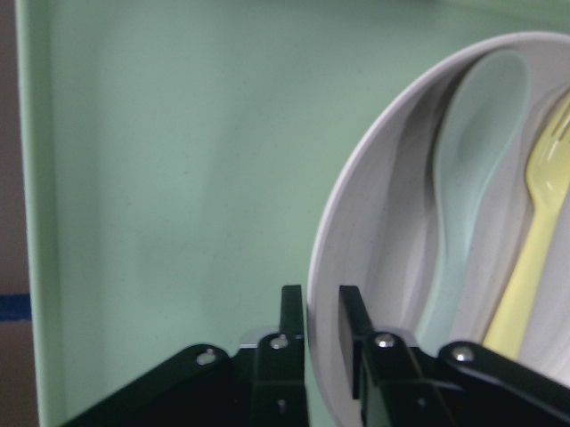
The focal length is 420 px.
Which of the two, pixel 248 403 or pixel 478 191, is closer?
pixel 248 403

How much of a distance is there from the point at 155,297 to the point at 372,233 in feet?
0.28

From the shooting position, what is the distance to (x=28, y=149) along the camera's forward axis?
0.13 m

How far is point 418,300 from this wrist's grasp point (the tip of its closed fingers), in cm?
4.7

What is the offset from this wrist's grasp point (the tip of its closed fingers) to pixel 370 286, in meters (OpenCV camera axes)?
(0.021, -0.008, 0.010)

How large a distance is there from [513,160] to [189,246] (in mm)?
147

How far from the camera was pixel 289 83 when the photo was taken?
14.8 centimetres

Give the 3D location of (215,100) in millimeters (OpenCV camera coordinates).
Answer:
(-26, -38, 142)

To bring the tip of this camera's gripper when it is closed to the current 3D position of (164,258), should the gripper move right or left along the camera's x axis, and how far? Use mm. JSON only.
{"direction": "left", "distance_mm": 57}

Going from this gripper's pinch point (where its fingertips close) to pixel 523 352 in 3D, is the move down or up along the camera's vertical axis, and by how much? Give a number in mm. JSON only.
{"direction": "down", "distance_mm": 35}

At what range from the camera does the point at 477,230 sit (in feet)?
0.62

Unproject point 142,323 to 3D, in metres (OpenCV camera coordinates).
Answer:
(-0.054, 0.040, 0.151)

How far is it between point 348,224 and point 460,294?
67mm

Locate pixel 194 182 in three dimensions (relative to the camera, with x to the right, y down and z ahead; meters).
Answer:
(-0.034, -0.010, 0.146)

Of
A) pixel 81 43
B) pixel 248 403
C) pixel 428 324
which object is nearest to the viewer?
pixel 248 403

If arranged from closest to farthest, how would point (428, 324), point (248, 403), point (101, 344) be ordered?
point (248, 403)
point (101, 344)
point (428, 324)

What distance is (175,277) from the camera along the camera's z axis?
0.15 meters

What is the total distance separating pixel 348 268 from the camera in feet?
0.53

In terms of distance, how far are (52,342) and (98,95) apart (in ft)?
0.28

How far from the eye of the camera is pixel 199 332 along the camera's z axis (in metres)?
0.16

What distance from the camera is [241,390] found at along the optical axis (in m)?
0.09

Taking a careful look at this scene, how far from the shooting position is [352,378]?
12.8 centimetres

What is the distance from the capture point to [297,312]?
0.435 feet

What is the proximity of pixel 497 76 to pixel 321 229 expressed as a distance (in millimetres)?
91

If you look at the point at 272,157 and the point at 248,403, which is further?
the point at 272,157

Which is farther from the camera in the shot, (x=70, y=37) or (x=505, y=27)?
(x=505, y=27)

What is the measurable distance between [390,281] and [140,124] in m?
0.11
